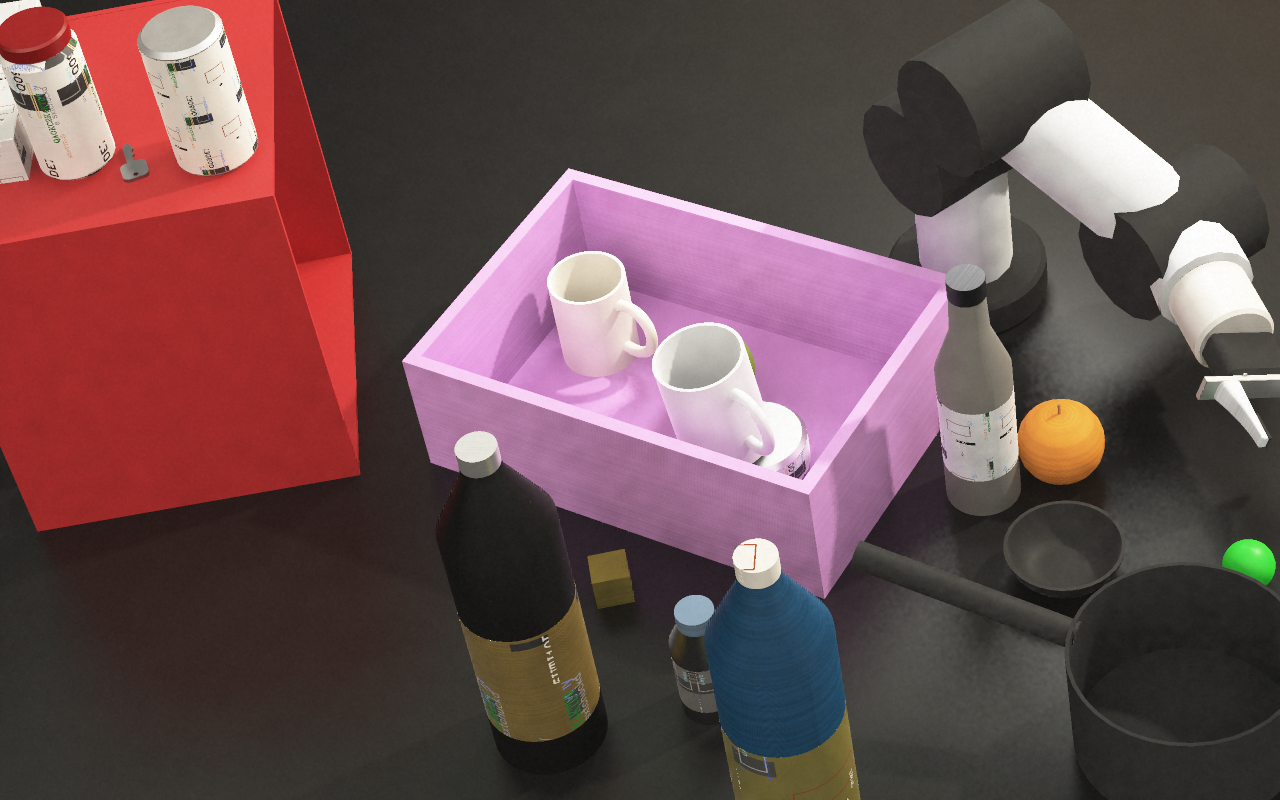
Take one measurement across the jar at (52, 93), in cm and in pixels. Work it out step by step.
Real size ≈ 5.9 cm
Edge pixels: (18, 107), (91, 79)
Apparent size = √((91 − 18)² + (107 − 79)²) = 78 px
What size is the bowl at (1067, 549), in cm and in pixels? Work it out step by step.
Real size ≈ 9.3 cm
Edge pixels: (1003, 549), (1124, 549)
Apparent size = 1124 − 1003 = 121 px
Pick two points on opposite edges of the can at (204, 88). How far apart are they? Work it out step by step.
Real size ≈ 6.4 cm
Edge pixels: (158, 104), (238, 77)
Apparent size = √((238 − 158)² + (104 − 77)²) = 84 px
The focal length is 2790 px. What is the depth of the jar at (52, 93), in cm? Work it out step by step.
Distance = focal length × real size / apparent size = 2790 × 5.9 / 78 = 211.0 cm
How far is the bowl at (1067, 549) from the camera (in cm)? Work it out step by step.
Distance = focal length × real size / apparent size = 2790 × 9.3 / 121 = 214.4 cm
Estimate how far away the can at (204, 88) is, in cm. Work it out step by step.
Distance = focal length × real size / apparent size = 2790 × 6.4 / 84 = 212.6 cm
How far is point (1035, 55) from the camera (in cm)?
216.9
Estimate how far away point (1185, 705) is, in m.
2.06
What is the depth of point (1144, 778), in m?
1.96
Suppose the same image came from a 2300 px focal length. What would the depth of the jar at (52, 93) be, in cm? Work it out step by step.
Distance = focal length × real size / apparent size = 2300 × 5.9 / 78 = 174.0 cm
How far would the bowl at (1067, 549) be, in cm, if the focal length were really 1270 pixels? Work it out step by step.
Distance = focal length × real size / apparent size = 1270 × 9.3 / 121 = 97.6 cm
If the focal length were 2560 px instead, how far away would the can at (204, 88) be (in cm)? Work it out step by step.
Distance = focal length × real size / apparent size = 2560 × 6.4 / 84 = 195.0 cm
